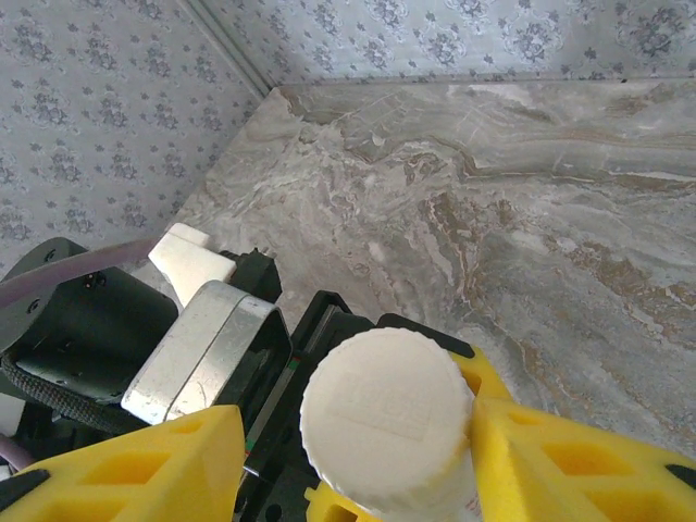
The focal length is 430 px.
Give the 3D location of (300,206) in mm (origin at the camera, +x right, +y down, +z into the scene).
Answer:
(-66, -75, 575)

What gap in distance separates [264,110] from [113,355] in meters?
0.683

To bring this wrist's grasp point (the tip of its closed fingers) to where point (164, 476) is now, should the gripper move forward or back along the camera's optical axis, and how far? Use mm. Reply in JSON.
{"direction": "back", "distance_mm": 31}

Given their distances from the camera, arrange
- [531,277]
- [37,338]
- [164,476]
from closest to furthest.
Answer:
[164,476]
[37,338]
[531,277]

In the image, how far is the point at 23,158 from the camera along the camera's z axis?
62.2cm

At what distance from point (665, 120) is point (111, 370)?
0.464 meters

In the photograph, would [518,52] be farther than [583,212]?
Yes

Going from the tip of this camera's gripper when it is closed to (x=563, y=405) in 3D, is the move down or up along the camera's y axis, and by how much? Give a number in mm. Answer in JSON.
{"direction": "down", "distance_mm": 67}

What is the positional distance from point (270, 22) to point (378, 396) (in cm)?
74.6

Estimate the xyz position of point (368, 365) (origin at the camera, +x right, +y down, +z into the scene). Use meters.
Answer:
(0.004, 0.022, 0.089)

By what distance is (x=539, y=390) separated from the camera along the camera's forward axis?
0.314m

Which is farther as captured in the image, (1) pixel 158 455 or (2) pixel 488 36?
(2) pixel 488 36

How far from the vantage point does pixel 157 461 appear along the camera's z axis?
70mm

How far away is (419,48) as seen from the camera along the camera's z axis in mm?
562

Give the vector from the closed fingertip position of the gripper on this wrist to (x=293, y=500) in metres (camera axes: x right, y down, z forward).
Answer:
(-0.021, 0.047, 0.052)

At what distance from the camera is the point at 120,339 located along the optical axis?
182mm

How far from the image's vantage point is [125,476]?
0.072 m

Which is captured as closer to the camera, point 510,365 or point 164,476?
point 164,476

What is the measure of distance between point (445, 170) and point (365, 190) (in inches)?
3.97

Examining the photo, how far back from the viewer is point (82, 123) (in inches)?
26.07

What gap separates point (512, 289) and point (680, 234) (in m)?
0.128

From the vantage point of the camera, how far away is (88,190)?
693 millimetres

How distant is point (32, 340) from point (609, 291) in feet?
1.183

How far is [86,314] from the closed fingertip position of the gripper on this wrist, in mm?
133

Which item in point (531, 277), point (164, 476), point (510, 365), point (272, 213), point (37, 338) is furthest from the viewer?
point (272, 213)

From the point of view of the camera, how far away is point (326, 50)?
0.672 metres

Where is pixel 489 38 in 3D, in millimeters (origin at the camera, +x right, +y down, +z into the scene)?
(163, -260, 490)
